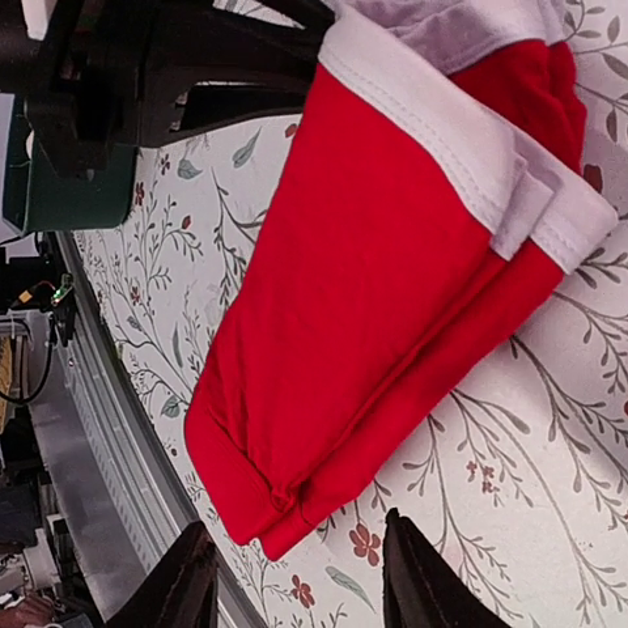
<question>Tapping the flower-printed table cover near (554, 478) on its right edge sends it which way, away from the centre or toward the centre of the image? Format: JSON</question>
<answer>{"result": "toward the centre"}</answer>
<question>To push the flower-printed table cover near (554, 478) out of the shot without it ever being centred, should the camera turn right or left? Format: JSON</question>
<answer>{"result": "left"}</answer>
